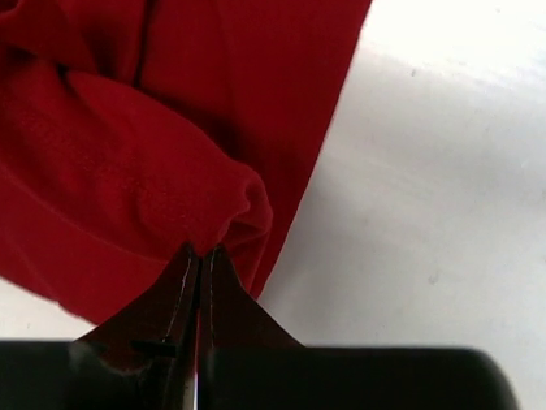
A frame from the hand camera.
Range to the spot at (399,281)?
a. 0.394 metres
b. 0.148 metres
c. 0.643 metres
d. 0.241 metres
d
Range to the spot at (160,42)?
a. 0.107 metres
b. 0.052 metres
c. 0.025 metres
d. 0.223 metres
d
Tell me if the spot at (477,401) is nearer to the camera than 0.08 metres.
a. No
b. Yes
b
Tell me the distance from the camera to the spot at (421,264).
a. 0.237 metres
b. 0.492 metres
a
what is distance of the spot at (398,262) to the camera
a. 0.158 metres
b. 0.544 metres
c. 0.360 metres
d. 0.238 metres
d
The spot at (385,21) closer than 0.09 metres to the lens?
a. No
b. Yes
a
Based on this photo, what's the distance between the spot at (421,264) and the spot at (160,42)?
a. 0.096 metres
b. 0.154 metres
b
